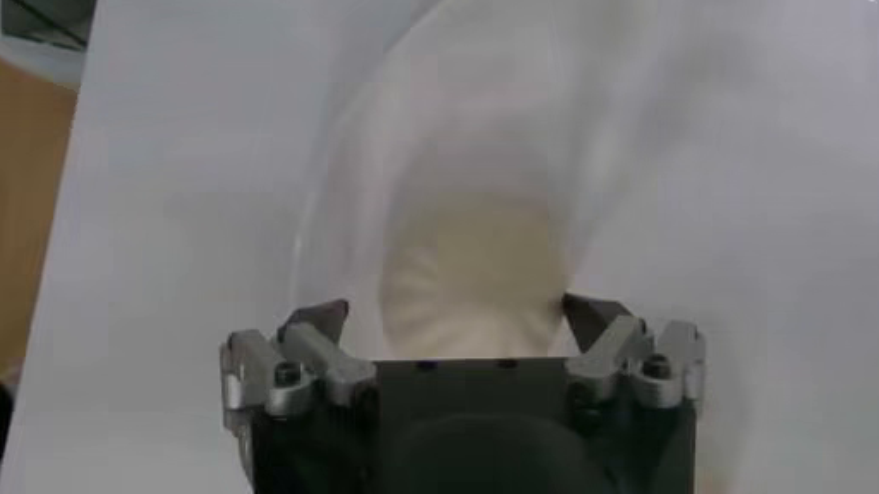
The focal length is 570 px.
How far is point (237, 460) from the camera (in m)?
0.260
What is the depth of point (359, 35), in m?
0.260
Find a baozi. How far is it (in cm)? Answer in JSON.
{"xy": [469, 275], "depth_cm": 24.8}
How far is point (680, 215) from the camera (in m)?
0.252
